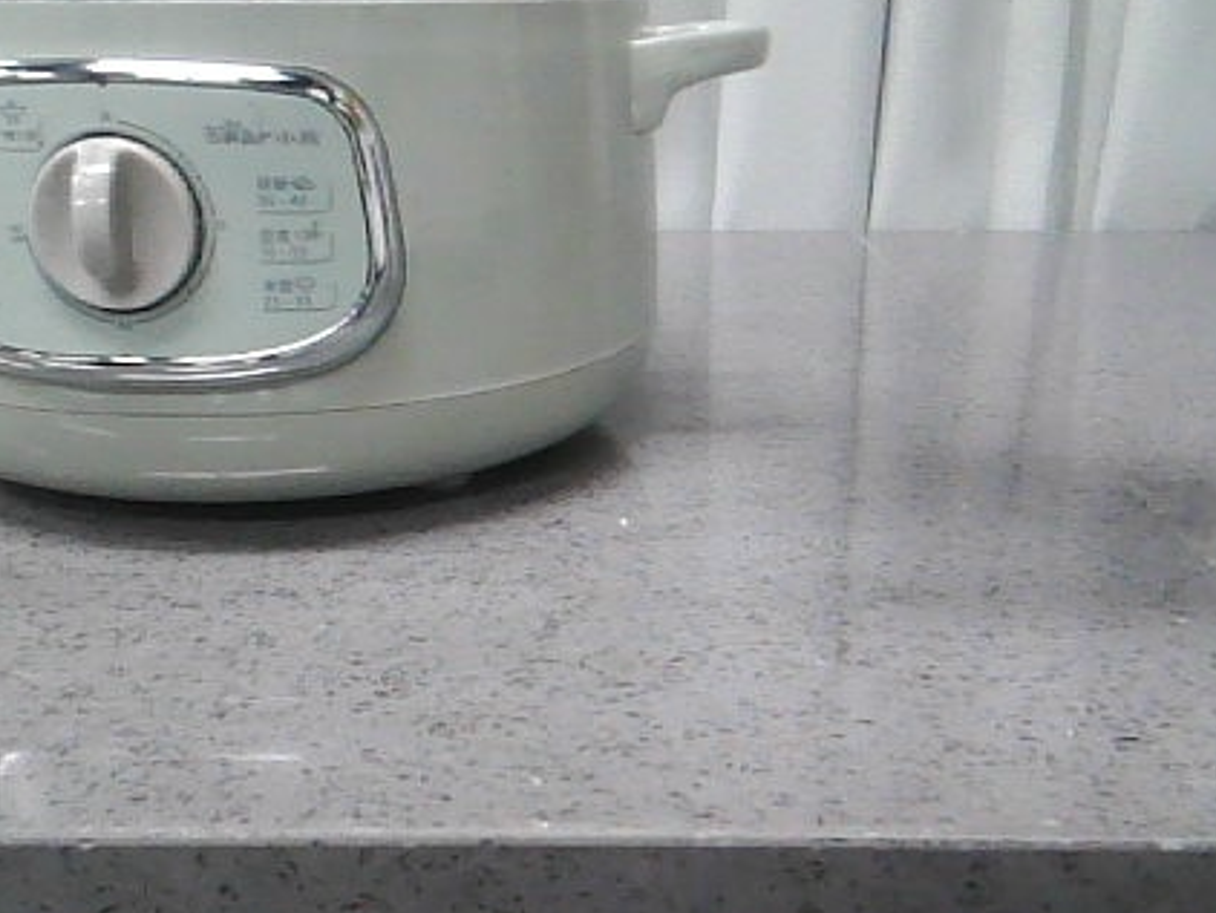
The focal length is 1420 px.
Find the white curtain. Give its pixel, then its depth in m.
(900, 82), 0.802 m
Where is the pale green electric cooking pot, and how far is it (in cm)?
(188, 240), 32.5 cm
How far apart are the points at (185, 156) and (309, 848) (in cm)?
16.8
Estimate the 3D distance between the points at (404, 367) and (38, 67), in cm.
10.7
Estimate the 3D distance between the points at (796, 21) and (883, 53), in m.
0.054
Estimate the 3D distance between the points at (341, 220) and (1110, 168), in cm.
64.0
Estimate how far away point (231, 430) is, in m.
0.350
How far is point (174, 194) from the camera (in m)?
0.323
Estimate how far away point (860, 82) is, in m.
0.798
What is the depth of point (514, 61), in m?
0.351
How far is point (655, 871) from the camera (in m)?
0.252
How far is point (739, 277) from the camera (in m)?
0.841
